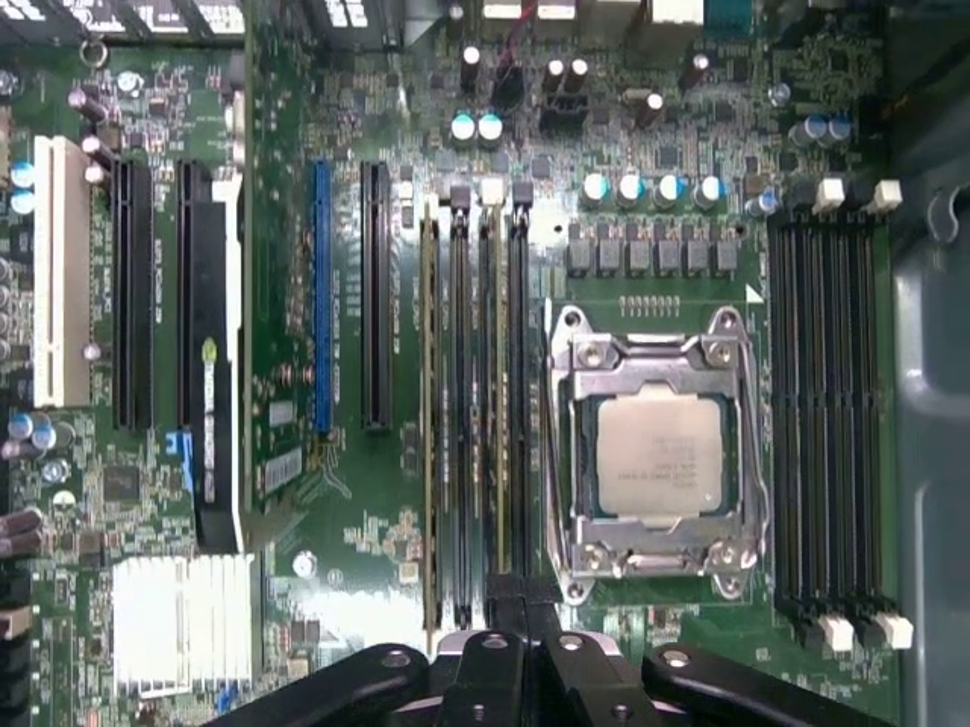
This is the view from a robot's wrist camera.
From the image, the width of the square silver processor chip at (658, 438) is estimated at 44 millimeters.
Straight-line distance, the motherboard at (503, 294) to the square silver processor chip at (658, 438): 72 millimeters.
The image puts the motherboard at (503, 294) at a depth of 209 millimeters.
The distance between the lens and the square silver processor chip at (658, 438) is 205 millimeters.
